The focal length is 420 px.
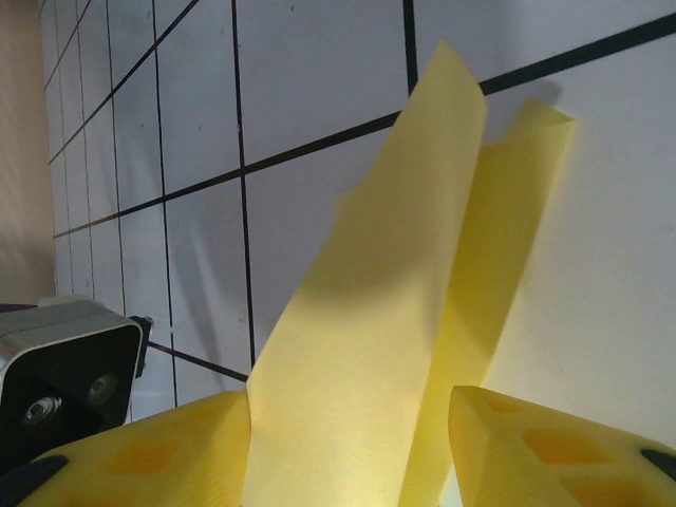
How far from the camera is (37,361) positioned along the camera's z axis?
109 millimetres

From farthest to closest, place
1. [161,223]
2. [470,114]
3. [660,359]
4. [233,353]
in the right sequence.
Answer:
[161,223]
[233,353]
[470,114]
[660,359]

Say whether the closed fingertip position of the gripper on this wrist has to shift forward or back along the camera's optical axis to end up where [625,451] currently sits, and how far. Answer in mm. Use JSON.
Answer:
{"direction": "back", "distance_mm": 31}

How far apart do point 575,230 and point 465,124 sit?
3.7cm

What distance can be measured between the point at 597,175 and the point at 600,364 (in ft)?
0.136

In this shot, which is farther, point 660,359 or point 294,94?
point 294,94

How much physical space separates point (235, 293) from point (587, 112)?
0.166 metres

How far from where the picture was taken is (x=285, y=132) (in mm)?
171

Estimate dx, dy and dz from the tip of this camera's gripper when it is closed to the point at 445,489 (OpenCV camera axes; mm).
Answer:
(29, 33, 28)

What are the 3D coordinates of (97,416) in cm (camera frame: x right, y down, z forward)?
(-7.8, 5.2, 13.4)

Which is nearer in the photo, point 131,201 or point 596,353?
point 596,353

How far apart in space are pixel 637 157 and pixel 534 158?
0.068 ft

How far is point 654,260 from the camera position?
3.28 inches

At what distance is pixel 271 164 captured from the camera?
0.179 meters

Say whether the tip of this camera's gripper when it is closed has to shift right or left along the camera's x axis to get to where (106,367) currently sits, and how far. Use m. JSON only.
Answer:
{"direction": "left", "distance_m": 0.075}

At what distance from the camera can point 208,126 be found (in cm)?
22.0

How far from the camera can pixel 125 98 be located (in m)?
0.317

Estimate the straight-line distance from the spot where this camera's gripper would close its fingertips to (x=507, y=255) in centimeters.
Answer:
5.5

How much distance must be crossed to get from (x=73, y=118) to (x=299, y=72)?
39.9 cm

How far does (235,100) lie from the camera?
19.9 centimetres

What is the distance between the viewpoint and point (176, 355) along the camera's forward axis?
0.267 metres

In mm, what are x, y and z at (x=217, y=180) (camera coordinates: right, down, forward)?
(-63, -40, 216)

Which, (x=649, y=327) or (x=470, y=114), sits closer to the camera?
(x=649, y=327)

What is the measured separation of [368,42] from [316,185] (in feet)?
0.170

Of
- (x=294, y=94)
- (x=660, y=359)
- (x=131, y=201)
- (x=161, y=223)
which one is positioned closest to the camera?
(x=660, y=359)

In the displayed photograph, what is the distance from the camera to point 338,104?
14.8cm

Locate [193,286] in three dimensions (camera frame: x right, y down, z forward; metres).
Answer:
(-0.084, 0.017, 0.243)
